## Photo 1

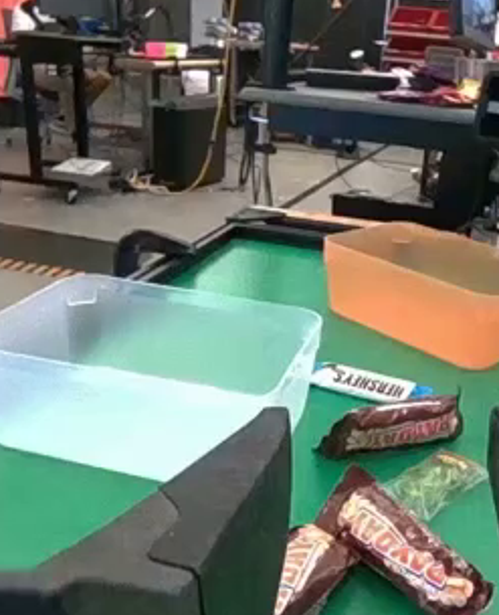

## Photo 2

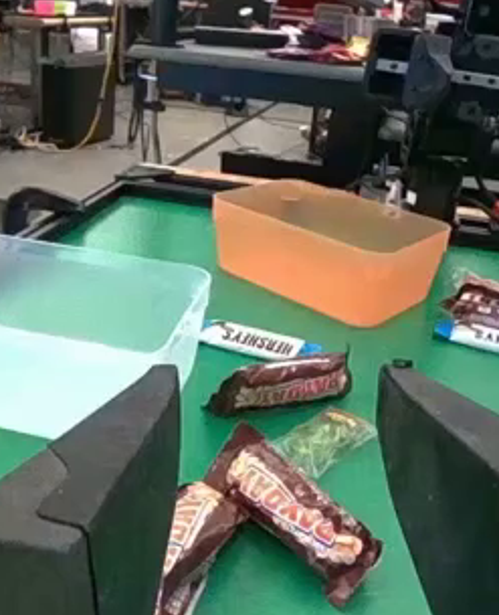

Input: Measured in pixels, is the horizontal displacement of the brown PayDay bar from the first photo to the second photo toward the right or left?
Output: left
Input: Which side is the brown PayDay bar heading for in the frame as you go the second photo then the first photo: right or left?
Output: right
